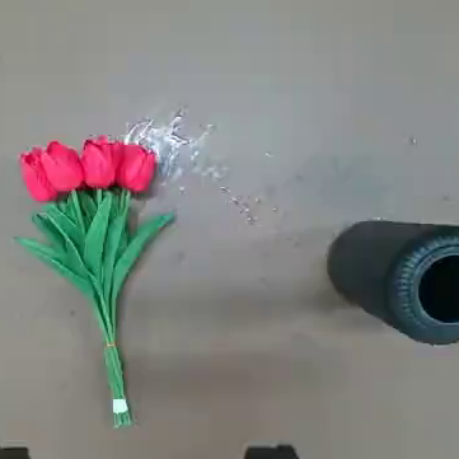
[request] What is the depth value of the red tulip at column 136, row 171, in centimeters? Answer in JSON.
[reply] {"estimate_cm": 51.2}
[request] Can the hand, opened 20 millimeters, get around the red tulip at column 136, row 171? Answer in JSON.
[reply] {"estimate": false}
